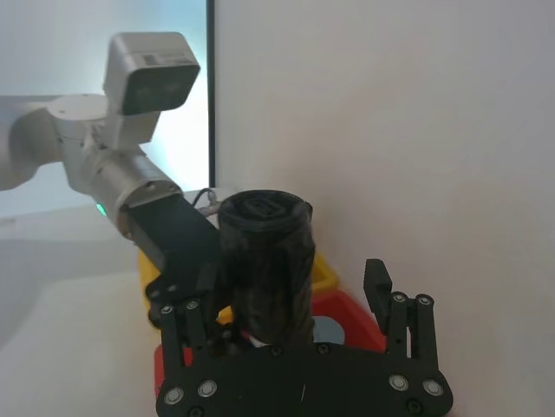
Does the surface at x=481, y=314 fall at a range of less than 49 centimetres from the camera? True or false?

True.

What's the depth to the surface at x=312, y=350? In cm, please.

11.1

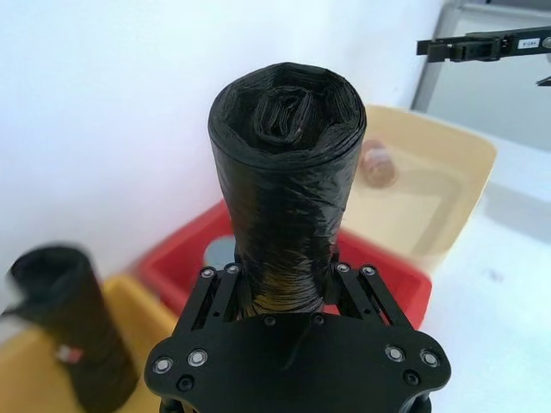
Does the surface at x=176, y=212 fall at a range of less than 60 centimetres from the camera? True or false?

True.

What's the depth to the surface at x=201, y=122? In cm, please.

32.2

